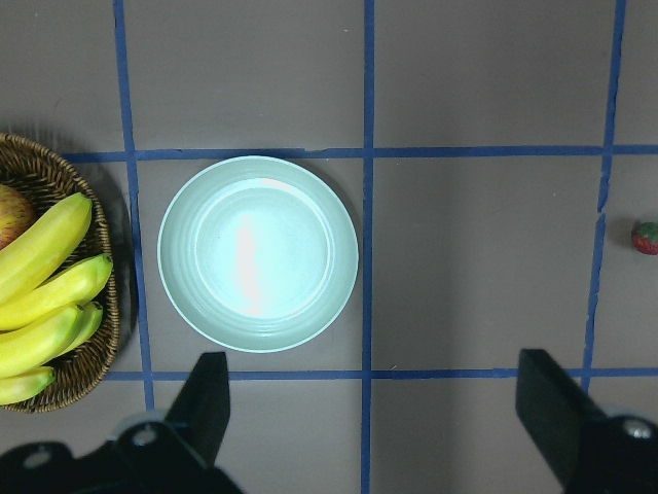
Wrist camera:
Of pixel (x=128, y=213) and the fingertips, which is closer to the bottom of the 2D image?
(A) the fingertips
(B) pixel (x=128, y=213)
(A) the fingertips

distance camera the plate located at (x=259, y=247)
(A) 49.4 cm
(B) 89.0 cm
(A) 49.4 cm

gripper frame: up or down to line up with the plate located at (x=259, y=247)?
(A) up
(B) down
(B) down

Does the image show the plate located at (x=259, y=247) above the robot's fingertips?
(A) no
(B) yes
(B) yes

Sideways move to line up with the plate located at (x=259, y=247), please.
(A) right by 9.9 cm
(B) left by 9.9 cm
(B) left by 9.9 cm

